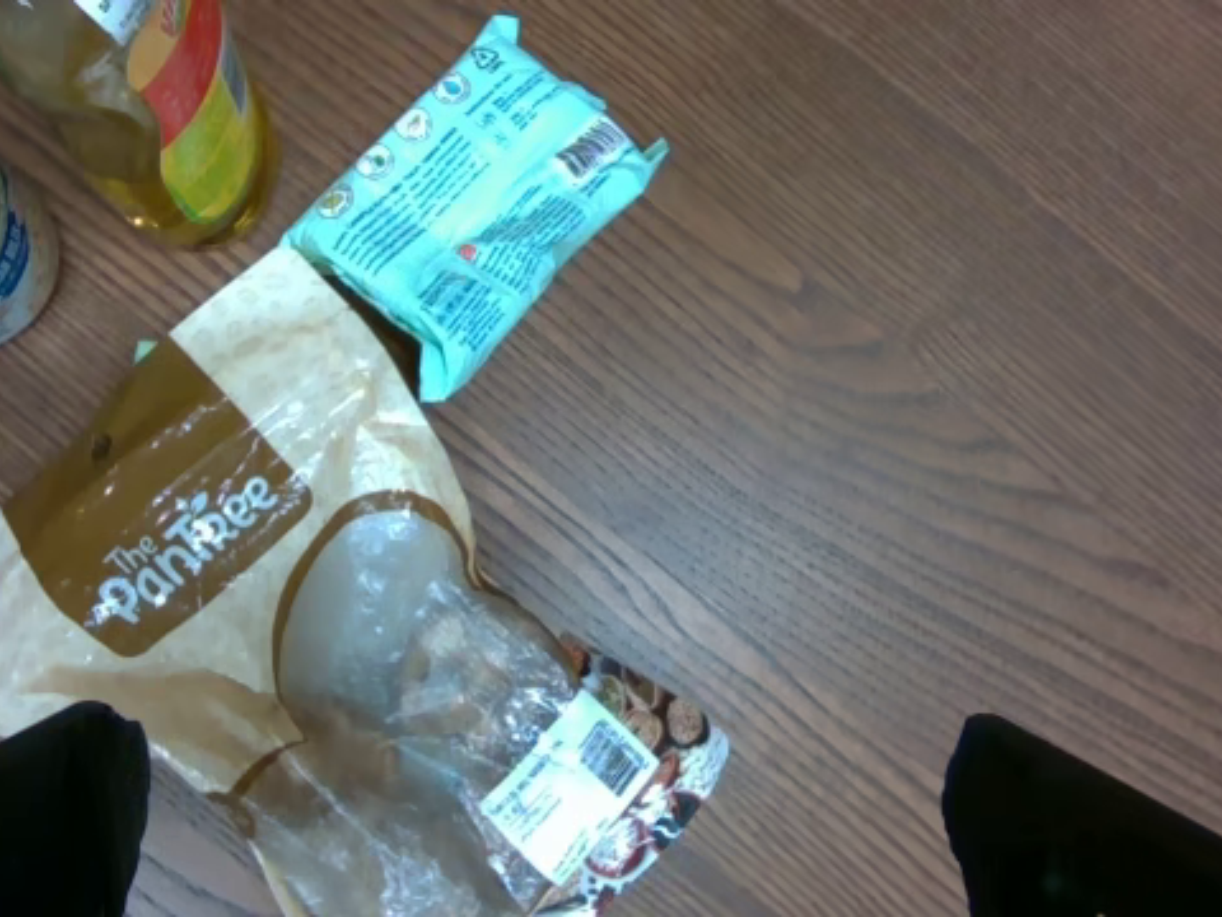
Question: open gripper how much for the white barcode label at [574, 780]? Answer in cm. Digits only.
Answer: 4.9

